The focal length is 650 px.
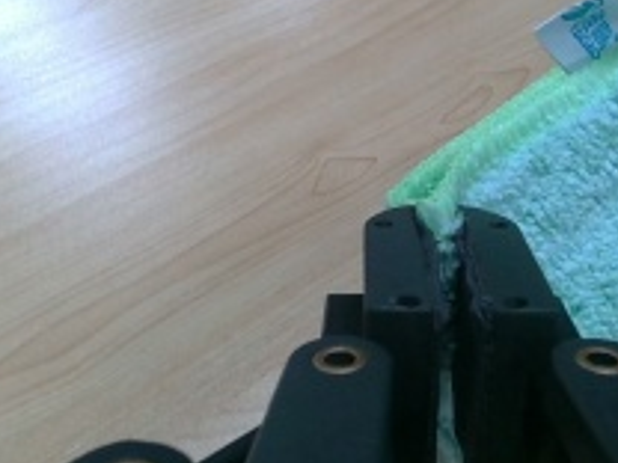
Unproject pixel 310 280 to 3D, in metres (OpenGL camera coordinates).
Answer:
(0.001, -0.017, -0.221)

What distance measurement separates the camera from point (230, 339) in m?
0.21

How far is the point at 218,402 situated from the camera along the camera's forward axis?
19.3 centimetres

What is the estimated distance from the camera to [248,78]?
0.29 m

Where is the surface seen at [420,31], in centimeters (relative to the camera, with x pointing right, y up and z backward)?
(5.5, 9.8, -31.5)

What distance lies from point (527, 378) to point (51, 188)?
0.689ft

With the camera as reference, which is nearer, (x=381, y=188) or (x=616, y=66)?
(x=616, y=66)

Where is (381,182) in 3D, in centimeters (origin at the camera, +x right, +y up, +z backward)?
(2.9, 1.9, -25.0)

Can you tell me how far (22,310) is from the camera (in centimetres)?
21.4

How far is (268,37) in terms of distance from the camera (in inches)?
12.18

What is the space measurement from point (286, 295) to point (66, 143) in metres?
0.11

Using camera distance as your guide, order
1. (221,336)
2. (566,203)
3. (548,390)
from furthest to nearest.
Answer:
(221,336), (566,203), (548,390)

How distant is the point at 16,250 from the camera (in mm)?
230

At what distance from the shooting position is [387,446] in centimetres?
6.3

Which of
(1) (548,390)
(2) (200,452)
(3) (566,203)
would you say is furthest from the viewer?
(2) (200,452)

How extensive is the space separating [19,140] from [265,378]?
0.14 metres

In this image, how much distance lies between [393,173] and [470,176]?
0.15m

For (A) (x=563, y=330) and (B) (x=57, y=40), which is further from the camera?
(B) (x=57, y=40)

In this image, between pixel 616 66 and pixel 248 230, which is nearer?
pixel 616 66

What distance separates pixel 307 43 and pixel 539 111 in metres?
0.21

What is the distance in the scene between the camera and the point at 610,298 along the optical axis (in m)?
0.10

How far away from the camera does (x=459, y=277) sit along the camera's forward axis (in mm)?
97

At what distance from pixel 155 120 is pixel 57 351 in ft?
0.35
